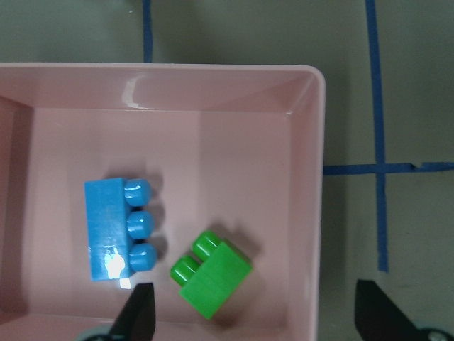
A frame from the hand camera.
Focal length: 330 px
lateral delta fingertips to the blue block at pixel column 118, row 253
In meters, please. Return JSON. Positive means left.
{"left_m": 0.115}
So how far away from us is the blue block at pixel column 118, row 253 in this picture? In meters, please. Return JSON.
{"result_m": 0.308}
